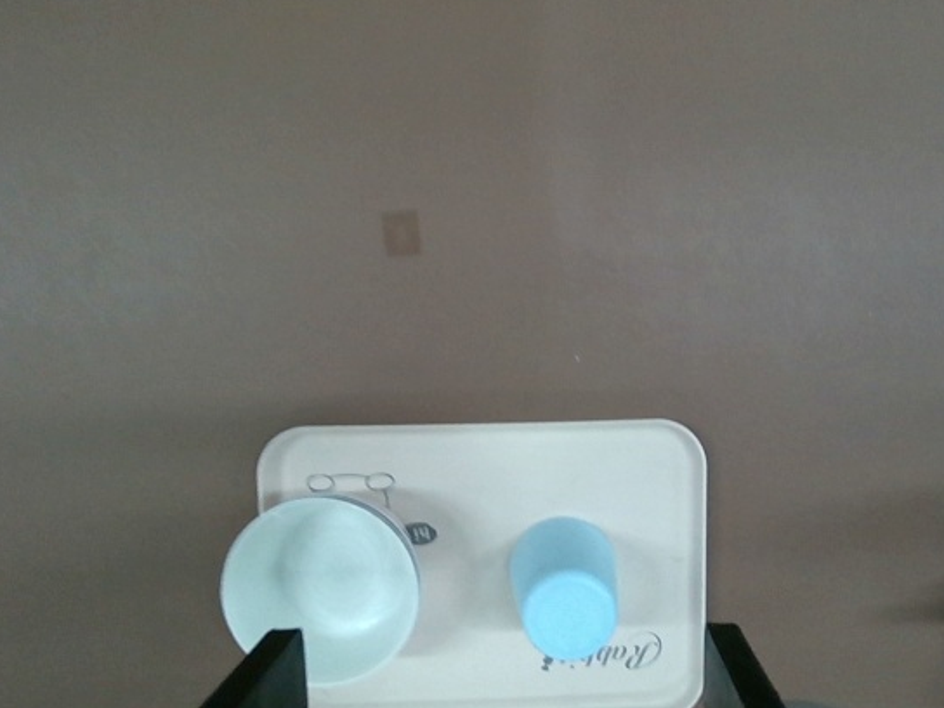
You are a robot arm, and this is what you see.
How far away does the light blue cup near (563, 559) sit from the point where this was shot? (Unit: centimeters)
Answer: 40.7
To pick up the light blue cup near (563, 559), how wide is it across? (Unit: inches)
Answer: 2.4
